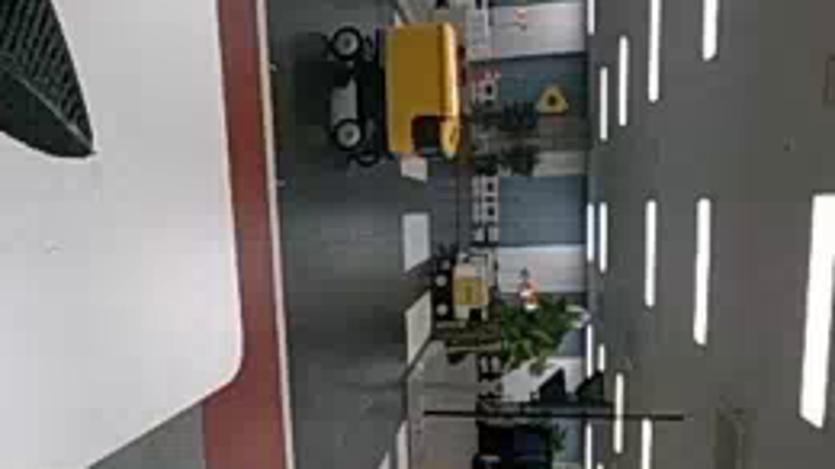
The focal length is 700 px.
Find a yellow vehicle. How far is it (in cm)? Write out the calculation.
Position in the image: (419, 46)
Opposite edges: (422, 24), (422, 155)
Apparent size = 155 - 24 = 131 px
True size ≈ 74.5 cm
Distance from the camera = focal length * true size / apparent size = 700 * 74.5 / 131 = 398.1 cm
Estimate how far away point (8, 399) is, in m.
0.366
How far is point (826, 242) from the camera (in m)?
3.675
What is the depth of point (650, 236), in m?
8.368
